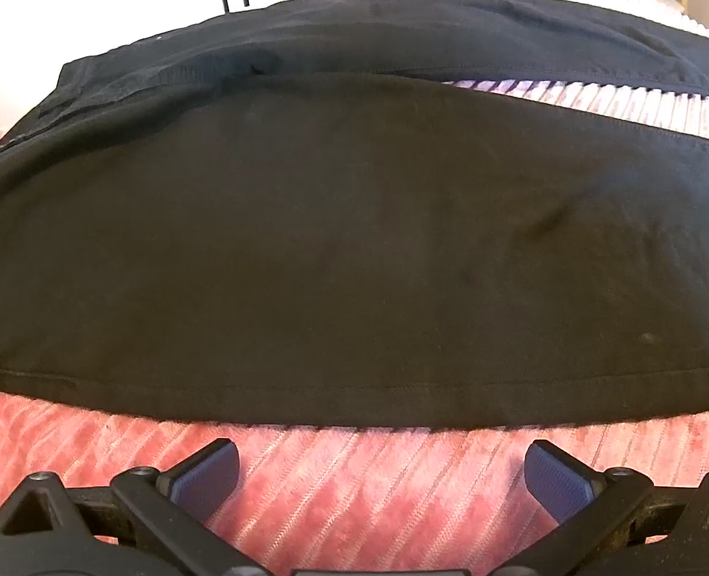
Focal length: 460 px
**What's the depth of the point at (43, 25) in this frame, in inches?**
35.6 inches

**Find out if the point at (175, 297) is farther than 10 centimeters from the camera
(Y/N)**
Y

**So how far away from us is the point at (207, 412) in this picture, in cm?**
16.3 centimeters

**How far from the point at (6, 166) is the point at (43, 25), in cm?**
107.1 centimeters

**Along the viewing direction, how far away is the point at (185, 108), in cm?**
28.3 centimeters

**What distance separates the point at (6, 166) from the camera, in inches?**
10.5 inches

